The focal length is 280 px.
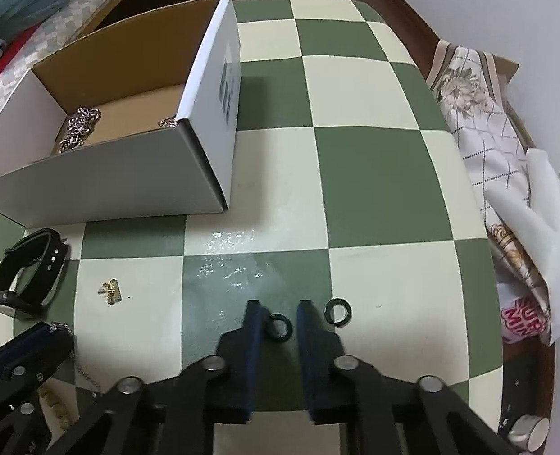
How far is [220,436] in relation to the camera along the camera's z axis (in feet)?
0.35

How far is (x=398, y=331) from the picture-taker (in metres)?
0.12

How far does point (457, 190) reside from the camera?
149 millimetres

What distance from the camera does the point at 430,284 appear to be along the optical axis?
13.0 centimetres

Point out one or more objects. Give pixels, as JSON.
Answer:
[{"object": "bag", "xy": [524, 320]}, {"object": "black ring", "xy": [279, 326]}]

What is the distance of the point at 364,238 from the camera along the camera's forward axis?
140 millimetres

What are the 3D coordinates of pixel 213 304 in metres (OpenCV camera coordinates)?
(-0.033, 0.038, 0.131)

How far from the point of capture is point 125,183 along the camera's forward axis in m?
0.11

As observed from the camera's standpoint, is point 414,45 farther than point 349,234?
Yes

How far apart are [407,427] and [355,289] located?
0.08 metres

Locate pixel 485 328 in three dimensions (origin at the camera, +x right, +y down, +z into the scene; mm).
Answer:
(117, 56, 118)

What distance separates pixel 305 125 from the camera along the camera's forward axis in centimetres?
16.8

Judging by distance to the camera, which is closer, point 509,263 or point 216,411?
point 216,411

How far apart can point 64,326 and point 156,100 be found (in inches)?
6.82

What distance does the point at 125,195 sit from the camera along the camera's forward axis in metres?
0.12

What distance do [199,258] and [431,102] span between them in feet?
0.66

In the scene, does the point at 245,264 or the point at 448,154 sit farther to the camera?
the point at 448,154

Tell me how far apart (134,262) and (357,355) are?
12.7 centimetres
